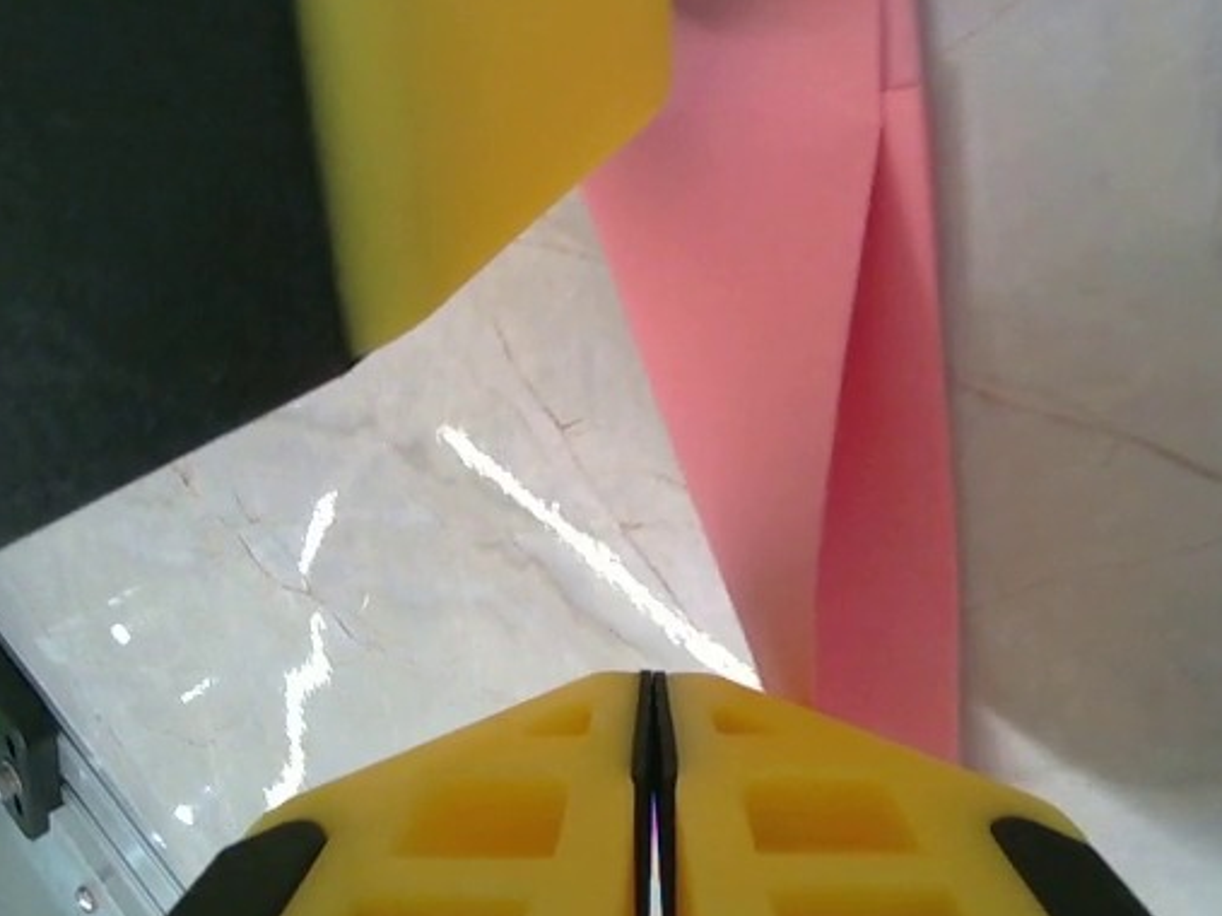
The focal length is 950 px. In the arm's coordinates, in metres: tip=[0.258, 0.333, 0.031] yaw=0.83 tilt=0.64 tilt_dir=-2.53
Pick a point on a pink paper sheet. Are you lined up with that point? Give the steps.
Pink paper sheet: at (762, 220)
Going straight down, the gripper lands at: (753, 624)
Offset right in the picture ≈ 0.001 m
Offset up in the picture ≈ 0.046 m
Picture right, in the arm's axes = (cos(yaw), sin(yaw)) = (cos(0.83), sin(0.83)) = (0.675, 0.738)
Picture up, in the arm's axes = (-sin(yaw), cos(yaw)) = (-0.738, 0.675)
Move = offset right * picture right + offset up * picture up = 0.001 * (0.675, 0.738) + 0.046 * (-0.738, 0.675) = (-0.033, 0.032) m
Goal = tip + move = (0.258, 0.333) + (-0.033, 0.032) = (0.225, 0.365) m
Distance to move = sqrt((-0.033)^2 + 0.032^2) = 0.046 m
Lined up (within 0.02 m)? 0.046 >= 0.02, so no
